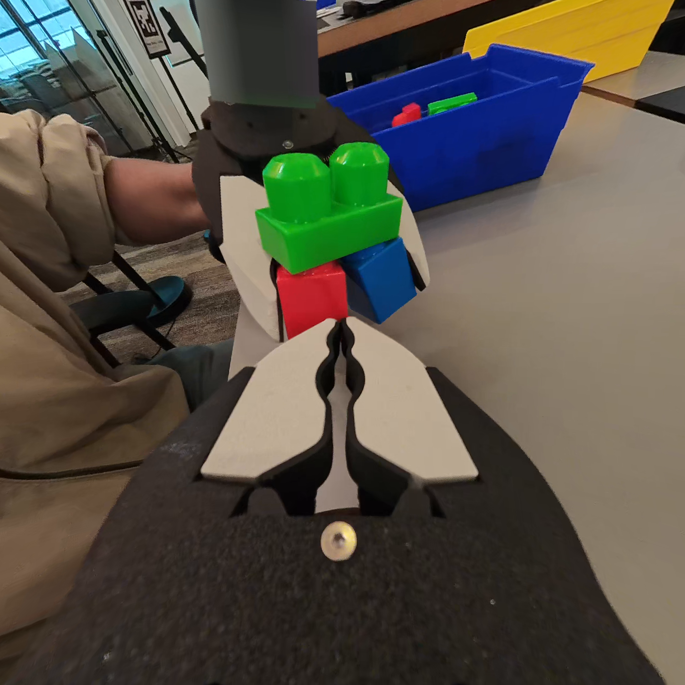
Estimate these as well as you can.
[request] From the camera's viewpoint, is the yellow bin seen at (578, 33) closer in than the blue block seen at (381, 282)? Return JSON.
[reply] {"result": false}
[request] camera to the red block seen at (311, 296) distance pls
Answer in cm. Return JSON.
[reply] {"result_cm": 13.6}
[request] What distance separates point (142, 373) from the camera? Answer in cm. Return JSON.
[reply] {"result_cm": 38.5}
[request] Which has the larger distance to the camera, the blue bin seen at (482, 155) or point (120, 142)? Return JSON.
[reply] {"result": "point (120, 142)"}
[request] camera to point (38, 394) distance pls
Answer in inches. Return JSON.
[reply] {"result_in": 10.5}
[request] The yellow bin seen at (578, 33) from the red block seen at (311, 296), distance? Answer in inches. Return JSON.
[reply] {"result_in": 26.5}
